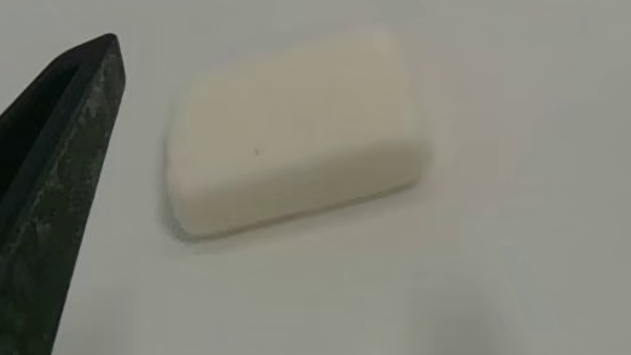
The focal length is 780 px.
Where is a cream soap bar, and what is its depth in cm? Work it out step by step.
Location: (294, 133)
Opposite edges: (163, 164), (417, 100)
Apparent span = √((417 − 163)² + (164 − 100)²) = 262 px
Actual span ≈ 8.5 cm
Depth = focal length × actual span / apparent span = 780 × 8.5 / 262 = 25.3 cm
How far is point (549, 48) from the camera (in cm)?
28.6
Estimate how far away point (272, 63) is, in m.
0.274
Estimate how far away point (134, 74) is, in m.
0.338
